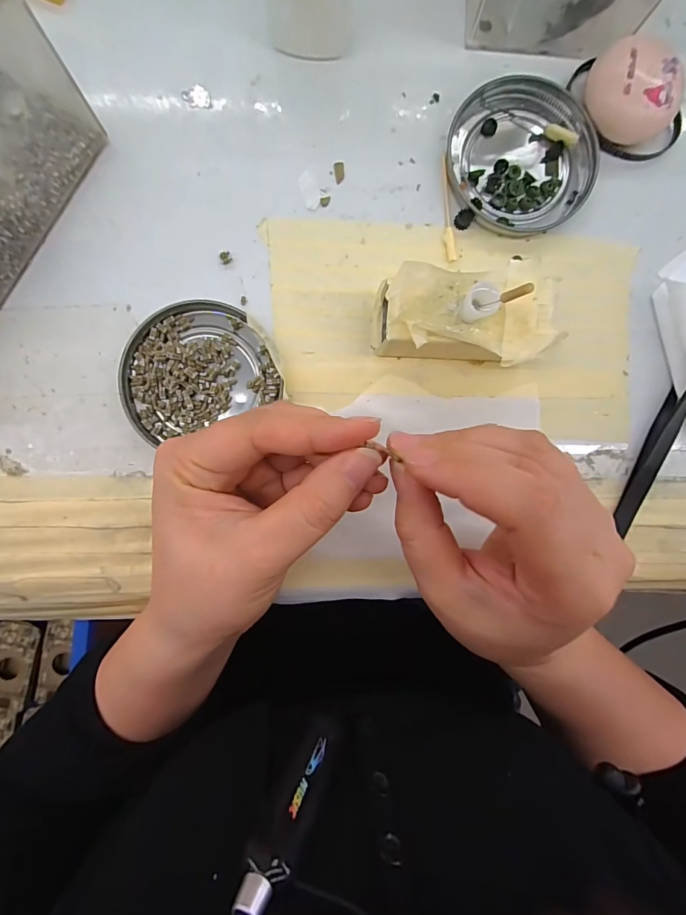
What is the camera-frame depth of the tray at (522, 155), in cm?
22.6
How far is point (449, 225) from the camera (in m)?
0.225
